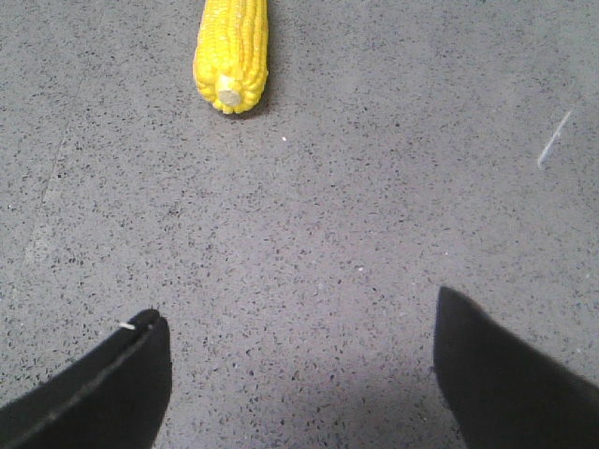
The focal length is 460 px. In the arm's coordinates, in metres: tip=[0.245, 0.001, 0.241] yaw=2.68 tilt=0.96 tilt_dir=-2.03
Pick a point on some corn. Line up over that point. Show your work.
Corn: at (231, 54)
Going straight down, the gripper lands at: (312, 433)
Error right in the picture ≈ -0.047 m
Error up in the picture ≈ 0.221 m
Picture right, in the arm's axes = (cos(yaw), sin(yaw)) = (cos(2.68), sin(2.68)) = (-0.895, 0.445)
Picture up, in the arm's axes = (-sin(yaw), cos(yaw)) = (-0.445, -0.895)
Move = error right * picture right + error up * picture up = -0.047 * (-0.895, 0.445) + 0.221 * (-0.445, -0.895) = (-0.056, -0.219) m
New position = tip + move = (0.245, 0.001) + (-0.056, -0.219) = (0.189, -0.218) m
Length of the move = sqrt((-0.056)^2 + (-0.219)^2) = 0.226 m
Already lined up (within 0.02 m)? 0.226 >= 0.02, so no
